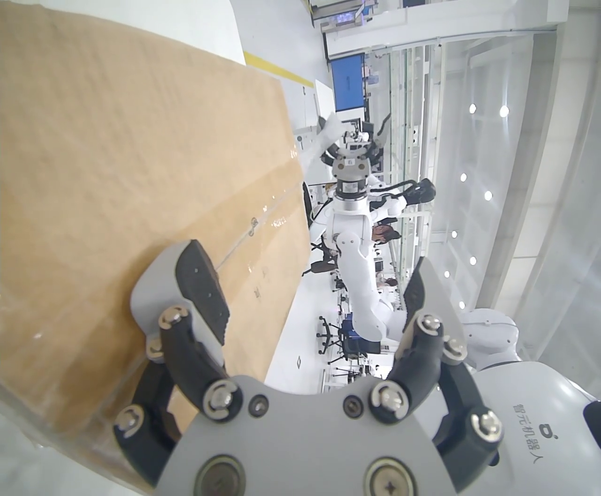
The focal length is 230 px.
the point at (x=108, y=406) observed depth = 7.3 cm
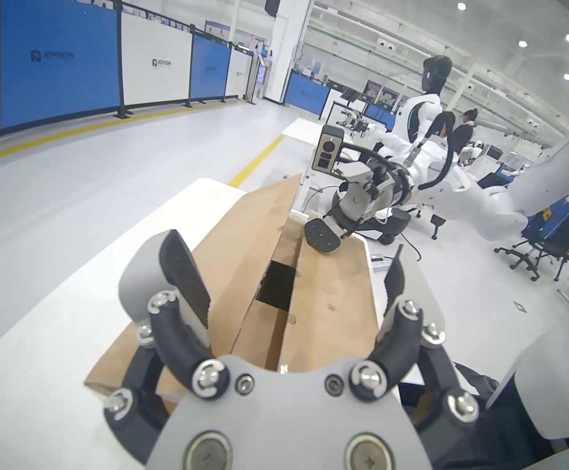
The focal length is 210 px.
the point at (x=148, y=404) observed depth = 6.5 cm
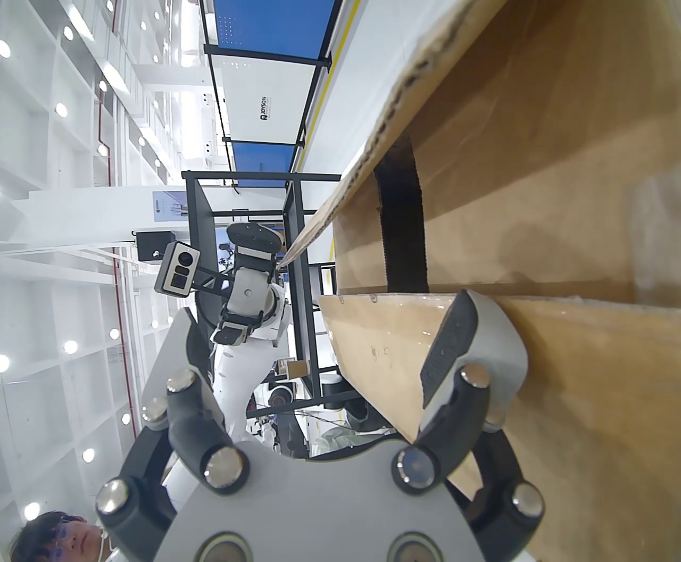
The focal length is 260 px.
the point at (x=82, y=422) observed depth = 349.1 cm
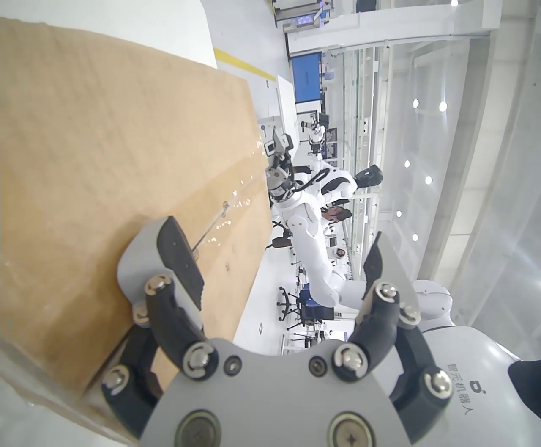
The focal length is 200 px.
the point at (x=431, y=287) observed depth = 51.5 cm
